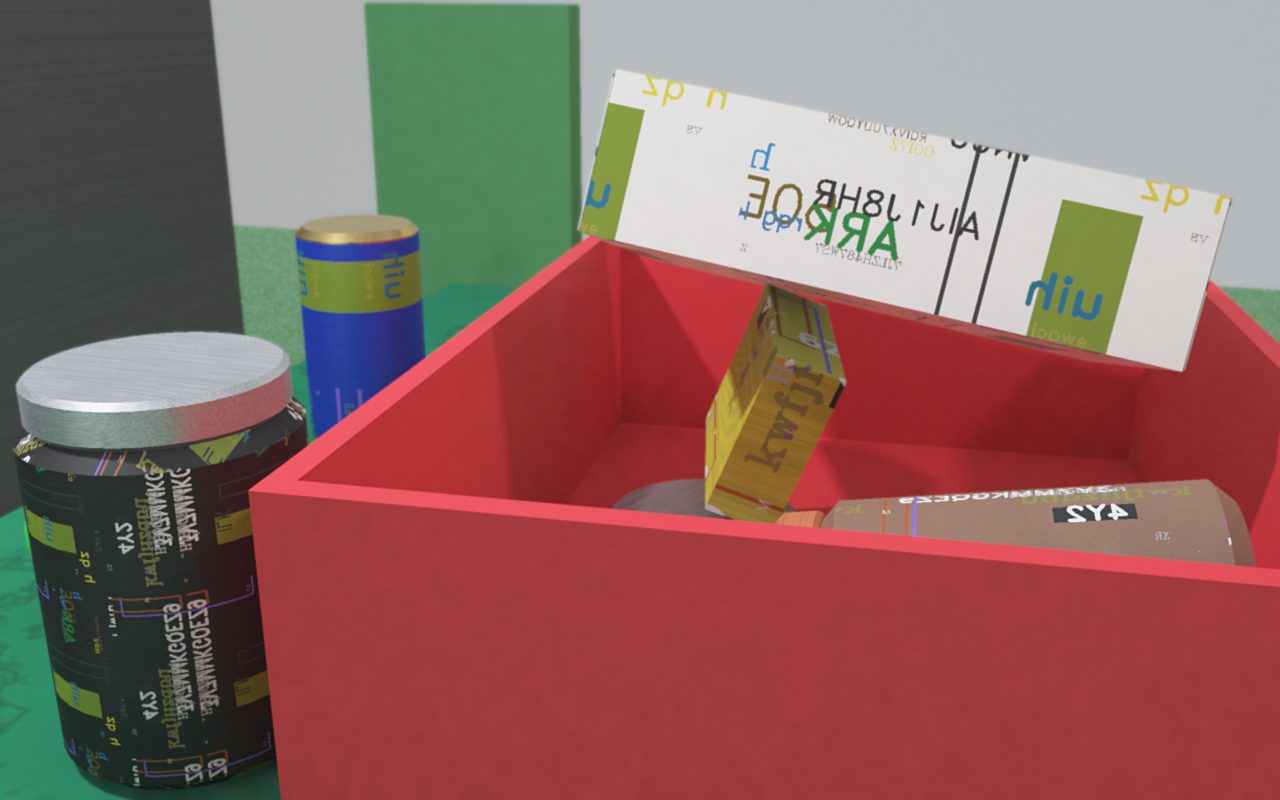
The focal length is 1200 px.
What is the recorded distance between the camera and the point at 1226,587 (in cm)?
26.3

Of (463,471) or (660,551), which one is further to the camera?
(463,471)

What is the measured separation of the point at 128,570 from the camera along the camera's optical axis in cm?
35.1

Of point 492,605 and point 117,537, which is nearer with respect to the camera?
point 492,605

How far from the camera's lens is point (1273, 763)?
27.3 centimetres

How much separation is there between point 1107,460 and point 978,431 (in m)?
0.070

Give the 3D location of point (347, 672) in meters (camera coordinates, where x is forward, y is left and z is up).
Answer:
(0.319, 0.078, -0.072)

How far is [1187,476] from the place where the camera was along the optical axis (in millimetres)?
526

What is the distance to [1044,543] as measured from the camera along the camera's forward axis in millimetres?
339

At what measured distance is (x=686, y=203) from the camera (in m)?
0.424

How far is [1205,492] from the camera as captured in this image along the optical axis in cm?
34.0

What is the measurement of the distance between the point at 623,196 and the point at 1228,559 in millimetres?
227

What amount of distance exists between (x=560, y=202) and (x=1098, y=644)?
2278 mm

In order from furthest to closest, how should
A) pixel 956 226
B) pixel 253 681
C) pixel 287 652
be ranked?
pixel 956 226
pixel 253 681
pixel 287 652

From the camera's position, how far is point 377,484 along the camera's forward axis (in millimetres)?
366

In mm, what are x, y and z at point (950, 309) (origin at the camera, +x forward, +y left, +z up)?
(410, -106, 31)

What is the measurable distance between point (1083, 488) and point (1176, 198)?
0.109 metres
